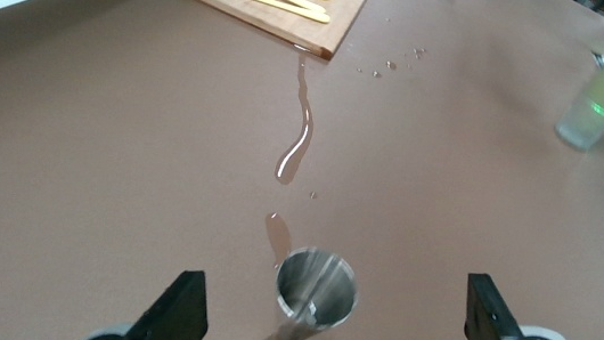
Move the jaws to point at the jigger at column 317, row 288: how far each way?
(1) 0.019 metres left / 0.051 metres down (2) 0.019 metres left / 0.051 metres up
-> (1) 0.019 metres left / 0.051 metres down
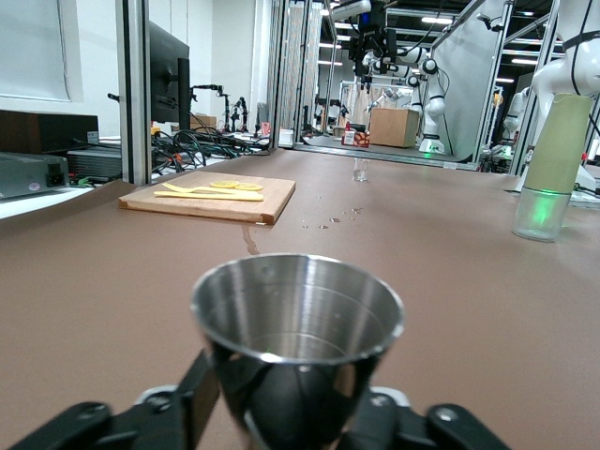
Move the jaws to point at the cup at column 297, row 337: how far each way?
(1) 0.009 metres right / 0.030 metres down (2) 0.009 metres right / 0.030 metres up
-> (2) 0.009 metres right / 0.030 metres up
